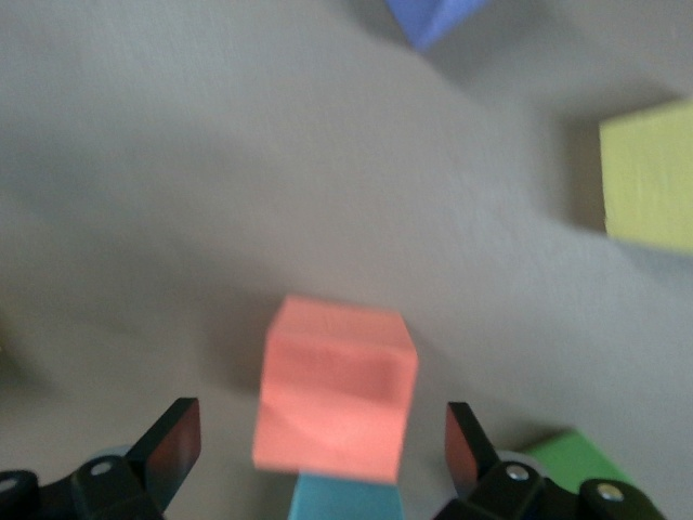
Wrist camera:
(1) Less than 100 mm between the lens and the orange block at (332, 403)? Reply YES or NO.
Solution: NO
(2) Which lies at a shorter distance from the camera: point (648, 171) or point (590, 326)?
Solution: point (648, 171)
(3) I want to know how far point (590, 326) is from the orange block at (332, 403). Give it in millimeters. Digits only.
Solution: 154
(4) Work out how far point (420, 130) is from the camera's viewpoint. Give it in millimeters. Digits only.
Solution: 210
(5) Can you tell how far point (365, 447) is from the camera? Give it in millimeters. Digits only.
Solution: 175
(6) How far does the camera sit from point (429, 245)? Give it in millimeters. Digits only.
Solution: 220
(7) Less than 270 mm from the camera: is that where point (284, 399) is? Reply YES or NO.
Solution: YES
